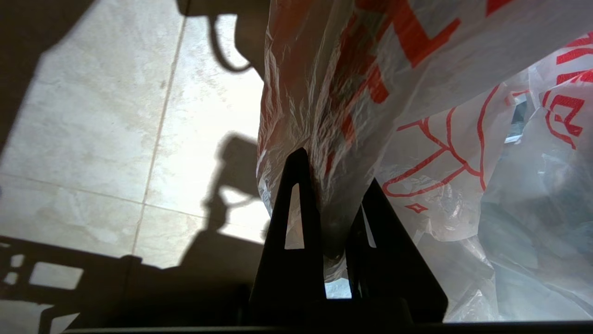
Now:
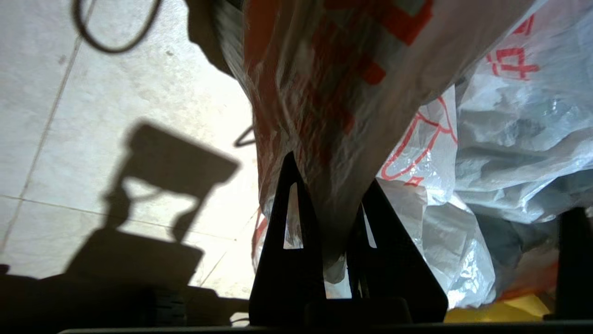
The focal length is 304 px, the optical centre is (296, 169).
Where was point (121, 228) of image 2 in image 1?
[220, 230]
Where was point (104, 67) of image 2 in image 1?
[195, 87]
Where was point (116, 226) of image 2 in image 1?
[216, 228]
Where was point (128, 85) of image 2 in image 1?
[216, 100]
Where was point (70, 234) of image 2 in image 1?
[181, 233]
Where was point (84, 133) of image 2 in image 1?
[184, 147]
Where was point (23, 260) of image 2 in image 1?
[150, 252]
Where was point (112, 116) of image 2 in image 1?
[205, 130]
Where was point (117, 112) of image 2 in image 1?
[210, 126]
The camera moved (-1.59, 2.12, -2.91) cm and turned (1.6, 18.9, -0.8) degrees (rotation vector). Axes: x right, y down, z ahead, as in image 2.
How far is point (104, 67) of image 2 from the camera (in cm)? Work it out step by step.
Match in image 1: (195, 87)
Lens distortion: small
Corrected for the turn = (195, 87) rotated by (-1.6, -18.9, 0.8) degrees = (68, 79)
Shift in x = 68 - 104 = -36 px
Pixels from centre = 68 - 296 = -228 px
Depth = (focal length × move right - pixels from centre × move ahead) / shift = (304 × (-1.59) - (-228) × (-2.91)) / (-36) = (-483.36 - 663.48) / (-36) = -1146.84 / (-36) = 31.9 cm
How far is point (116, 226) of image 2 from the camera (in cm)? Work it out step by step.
Match in image 1: (216, 228)
Lens distortion: small
Corrected for the turn = (216, 228) rotated by (-1.6, -18.9, 0.8) degrees = (92, 245)
Shift in x = 92 - 116 = -24 px
Pixels from centre = 92 - 296 = -204 px
Depth = (focal length × move right - pixels from centre × move ahead) / shift = (304 × (-1.59) - (-204) × (-2.91)) / (-24) = (-483.36 - 593.64) / (-24) = -1077 / (-24) = 44.9 cm
